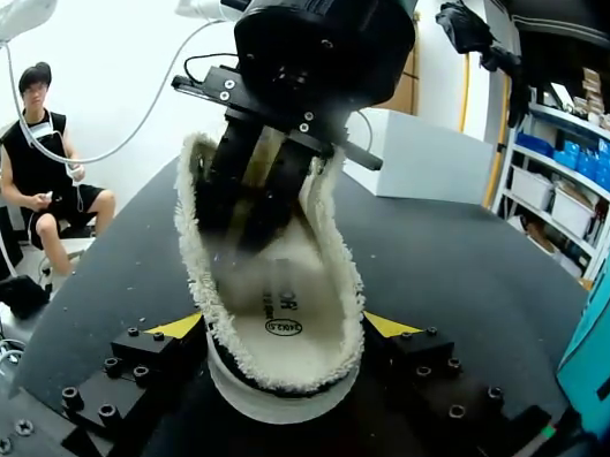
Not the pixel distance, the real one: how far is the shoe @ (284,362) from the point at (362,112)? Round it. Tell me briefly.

Roughly 17 in in a straight line.

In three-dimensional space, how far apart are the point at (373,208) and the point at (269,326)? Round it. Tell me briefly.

Around 10 in, point to point.

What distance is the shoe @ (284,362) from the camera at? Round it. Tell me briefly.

Maybe 3 in.

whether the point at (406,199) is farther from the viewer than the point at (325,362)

Yes.

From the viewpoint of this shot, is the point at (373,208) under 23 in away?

Yes.

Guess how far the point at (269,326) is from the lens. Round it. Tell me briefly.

4 in.

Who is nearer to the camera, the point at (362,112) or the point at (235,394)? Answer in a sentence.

The point at (235,394) is nearer.

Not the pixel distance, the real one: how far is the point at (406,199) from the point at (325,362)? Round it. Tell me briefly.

Around 14 in, point to point.

